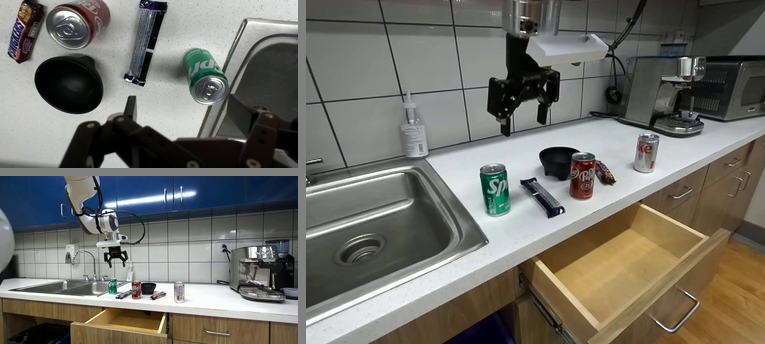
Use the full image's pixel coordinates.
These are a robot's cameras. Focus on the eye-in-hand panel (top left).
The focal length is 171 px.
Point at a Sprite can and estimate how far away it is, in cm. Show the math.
Pixel: (202, 70)
Endpoints: (187, 81), (222, 71)
Size in the image = √((222 - 187)² + (81 - 71)²) = 36 px
Physical size ≈ 5.1 cm
Depth = focal length · physical size / size in the image = 171 · 5.1 / 36 = 24.2 cm
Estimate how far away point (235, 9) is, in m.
0.290
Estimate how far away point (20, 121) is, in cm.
44.5
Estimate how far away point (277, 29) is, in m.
0.300
